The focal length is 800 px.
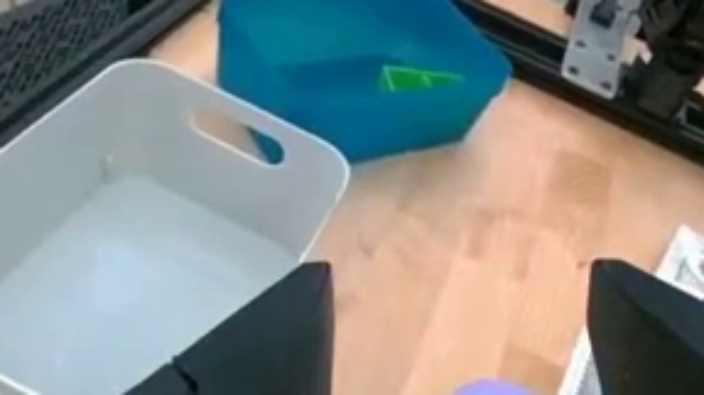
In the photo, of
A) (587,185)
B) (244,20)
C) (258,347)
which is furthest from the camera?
(587,185)

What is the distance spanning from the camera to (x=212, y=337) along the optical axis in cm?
8.2

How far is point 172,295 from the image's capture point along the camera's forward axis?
420 millimetres

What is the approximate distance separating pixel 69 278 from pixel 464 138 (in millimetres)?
308

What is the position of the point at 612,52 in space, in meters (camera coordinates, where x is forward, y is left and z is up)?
(0.716, -0.240, 0.133)

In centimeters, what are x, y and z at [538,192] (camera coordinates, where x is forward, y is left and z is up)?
(57.6, -13.6, 0.4)

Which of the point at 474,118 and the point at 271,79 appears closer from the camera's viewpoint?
the point at 271,79

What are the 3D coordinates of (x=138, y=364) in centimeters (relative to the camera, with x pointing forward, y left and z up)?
(38.6, 10.1, -7.9)

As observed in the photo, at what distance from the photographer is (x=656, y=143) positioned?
0.67 m

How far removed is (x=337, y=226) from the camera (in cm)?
49.5

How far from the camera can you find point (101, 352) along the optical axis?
386 mm

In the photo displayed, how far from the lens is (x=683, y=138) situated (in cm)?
66.2

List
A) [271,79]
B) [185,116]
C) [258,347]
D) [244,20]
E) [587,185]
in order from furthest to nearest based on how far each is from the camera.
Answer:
[587,185]
[244,20]
[271,79]
[185,116]
[258,347]

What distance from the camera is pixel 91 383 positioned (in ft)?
1.23

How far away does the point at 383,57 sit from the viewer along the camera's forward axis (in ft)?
2.04

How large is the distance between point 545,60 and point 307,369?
2.074 feet

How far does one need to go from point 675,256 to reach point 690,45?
0.640 feet

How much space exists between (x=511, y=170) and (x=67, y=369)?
0.34 metres

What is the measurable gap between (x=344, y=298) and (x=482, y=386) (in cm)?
13.4

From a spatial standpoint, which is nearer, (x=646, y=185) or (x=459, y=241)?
(x=459, y=241)

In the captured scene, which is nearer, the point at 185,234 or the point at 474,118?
the point at 185,234

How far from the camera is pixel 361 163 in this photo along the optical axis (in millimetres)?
544

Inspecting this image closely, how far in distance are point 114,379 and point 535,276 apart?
0.884ft
